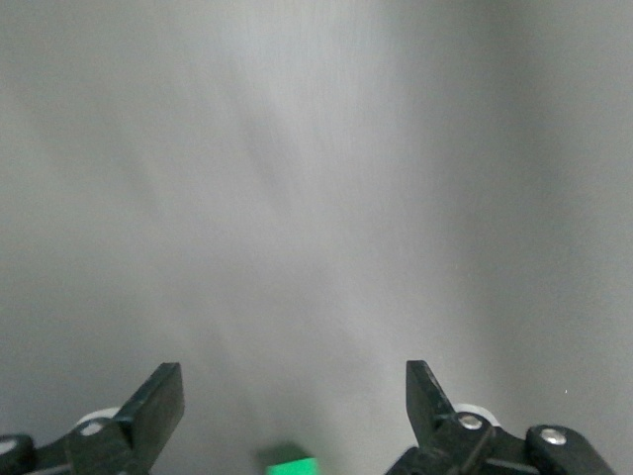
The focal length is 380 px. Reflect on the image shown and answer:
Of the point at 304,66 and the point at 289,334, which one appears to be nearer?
the point at 304,66

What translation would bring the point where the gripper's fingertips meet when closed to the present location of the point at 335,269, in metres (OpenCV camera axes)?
(0.023, -0.041, 0.130)

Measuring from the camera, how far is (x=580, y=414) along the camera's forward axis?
1.040 feet

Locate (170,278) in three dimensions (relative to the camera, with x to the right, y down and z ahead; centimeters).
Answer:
(-11.3, 2.8, 29.1)

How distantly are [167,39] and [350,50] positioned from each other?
129 mm

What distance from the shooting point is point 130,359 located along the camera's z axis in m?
0.30

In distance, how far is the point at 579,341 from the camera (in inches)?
12.10

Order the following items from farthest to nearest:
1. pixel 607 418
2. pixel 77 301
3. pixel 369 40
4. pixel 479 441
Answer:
pixel 607 418 > pixel 77 301 > pixel 369 40 > pixel 479 441

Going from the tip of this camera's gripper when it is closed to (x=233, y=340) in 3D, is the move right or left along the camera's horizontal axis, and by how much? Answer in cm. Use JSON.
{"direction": "left", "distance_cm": 5.7}

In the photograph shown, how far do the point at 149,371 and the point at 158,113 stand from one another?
0.20 meters

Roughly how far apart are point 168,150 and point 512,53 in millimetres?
259

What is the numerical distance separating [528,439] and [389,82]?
243 mm

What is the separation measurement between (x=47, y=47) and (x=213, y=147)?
0.13m

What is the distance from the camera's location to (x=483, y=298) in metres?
0.30

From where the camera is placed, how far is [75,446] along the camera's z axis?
98 mm

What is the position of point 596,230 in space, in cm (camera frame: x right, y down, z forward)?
(21.5, -0.9, 29.5)

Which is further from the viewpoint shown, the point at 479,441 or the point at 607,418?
the point at 607,418

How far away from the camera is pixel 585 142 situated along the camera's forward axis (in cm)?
28.5

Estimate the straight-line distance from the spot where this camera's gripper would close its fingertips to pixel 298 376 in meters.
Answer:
0.15

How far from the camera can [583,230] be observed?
11.58 inches

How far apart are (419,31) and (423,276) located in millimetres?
179

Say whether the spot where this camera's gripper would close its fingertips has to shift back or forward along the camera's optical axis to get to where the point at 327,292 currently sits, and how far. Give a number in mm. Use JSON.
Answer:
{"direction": "forward", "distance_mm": 132}

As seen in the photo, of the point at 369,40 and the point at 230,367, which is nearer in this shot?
the point at 369,40

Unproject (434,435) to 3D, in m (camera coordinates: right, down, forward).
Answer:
(0.031, 0.052, 0.102)

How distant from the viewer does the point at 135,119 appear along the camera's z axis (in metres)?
0.27

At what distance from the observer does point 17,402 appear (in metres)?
0.30

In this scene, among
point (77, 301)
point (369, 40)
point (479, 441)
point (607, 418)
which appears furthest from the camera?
point (607, 418)
